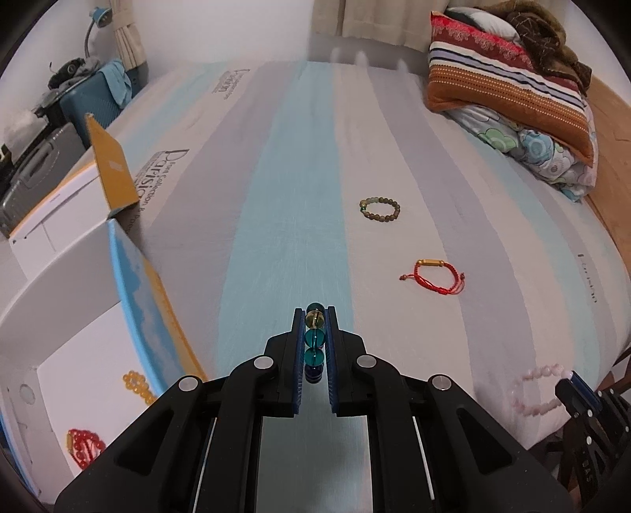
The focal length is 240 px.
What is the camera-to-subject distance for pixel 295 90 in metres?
0.638

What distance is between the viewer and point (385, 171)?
1.392 ft

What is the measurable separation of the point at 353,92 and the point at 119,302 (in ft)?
2.719

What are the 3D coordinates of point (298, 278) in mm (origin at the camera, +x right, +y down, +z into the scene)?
(-18, 22, 286)

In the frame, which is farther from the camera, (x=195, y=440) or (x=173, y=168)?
(x=173, y=168)

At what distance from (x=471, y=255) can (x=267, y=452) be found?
378 millimetres

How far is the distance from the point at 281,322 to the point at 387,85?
91.3 centimetres

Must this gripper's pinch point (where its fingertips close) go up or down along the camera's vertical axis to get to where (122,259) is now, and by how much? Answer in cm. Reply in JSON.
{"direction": "up", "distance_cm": 3.5}

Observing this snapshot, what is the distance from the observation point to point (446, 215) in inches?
14.42

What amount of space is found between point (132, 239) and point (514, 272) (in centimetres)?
62.9

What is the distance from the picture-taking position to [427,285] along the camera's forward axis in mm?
282

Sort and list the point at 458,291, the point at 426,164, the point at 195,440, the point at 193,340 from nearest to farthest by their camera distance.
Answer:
1. the point at 195,440
2. the point at 193,340
3. the point at 458,291
4. the point at 426,164

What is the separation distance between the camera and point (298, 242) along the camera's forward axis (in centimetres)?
31.7

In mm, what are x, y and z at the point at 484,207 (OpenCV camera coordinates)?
(344, -105, 393)

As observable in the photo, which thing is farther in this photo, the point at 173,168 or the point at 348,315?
the point at 173,168

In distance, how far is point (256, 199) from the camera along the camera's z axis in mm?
359

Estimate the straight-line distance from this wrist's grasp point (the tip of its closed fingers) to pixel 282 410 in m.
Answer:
0.070

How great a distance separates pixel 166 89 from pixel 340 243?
96.7 centimetres

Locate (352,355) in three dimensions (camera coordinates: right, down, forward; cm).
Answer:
(1.4, 3.4, 8.0)

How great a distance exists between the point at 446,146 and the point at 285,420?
2.243 ft

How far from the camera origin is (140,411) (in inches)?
7.14

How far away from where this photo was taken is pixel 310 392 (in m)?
0.219

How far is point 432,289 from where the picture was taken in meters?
0.282

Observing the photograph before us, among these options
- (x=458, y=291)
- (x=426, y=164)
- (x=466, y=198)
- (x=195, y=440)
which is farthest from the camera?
(x=426, y=164)

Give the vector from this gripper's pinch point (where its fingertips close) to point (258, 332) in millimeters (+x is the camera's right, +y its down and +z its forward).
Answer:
(-59, 43, 119)

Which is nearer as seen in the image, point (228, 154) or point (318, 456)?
point (318, 456)

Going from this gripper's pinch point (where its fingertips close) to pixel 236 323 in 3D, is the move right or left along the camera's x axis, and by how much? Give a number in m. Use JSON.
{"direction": "left", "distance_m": 0.085}
